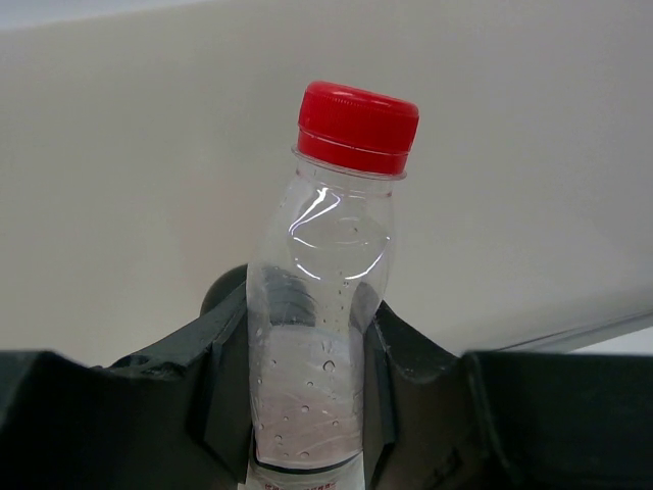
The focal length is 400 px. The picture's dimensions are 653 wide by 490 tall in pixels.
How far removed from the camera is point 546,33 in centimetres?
44.6

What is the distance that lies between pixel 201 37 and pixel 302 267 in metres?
0.35

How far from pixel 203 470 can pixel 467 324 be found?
0.62m

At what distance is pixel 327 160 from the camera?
100 millimetres

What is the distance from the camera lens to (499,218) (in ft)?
1.82

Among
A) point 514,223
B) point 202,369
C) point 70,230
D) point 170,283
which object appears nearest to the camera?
point 202,369

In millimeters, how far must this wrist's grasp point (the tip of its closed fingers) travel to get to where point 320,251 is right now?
49

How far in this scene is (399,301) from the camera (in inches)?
23.04

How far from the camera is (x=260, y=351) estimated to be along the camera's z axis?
11.2 cm

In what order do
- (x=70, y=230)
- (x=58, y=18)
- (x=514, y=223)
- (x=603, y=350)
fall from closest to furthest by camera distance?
(x=58, y=18), (x=70, y=230), (x=514, y=223), (x=603, y=350)

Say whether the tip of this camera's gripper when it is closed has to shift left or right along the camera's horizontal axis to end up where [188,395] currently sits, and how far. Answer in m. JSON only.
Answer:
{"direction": "left", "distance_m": 0.018}

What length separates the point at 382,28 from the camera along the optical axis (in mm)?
406

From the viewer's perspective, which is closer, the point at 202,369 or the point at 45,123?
the point at 202,369

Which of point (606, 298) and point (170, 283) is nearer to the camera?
point (170, 283)

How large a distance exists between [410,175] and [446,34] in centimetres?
15.6

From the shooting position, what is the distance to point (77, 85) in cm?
37.0

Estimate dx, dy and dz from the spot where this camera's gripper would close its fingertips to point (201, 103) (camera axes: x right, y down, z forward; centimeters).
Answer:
(-12.0, -16.3, 25.3)

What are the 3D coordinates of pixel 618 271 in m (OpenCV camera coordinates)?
(0.486, 0.037, 0.659)

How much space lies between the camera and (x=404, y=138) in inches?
3.98

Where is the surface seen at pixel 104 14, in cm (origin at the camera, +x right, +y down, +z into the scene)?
(-19.6, -20.7, 35.0)

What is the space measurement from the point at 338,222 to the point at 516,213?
0.53 metres

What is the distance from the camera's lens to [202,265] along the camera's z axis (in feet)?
1.60

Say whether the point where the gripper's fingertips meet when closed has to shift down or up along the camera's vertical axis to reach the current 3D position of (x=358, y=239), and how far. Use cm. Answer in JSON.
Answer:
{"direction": "up", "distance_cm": 1.9}

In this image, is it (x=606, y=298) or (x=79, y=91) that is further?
(x=606, y=298)

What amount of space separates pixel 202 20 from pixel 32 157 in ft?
0.71

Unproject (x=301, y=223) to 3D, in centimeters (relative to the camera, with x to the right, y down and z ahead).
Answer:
(-0.6, -0.7, 10.4)

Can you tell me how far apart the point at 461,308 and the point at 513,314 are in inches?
4.04
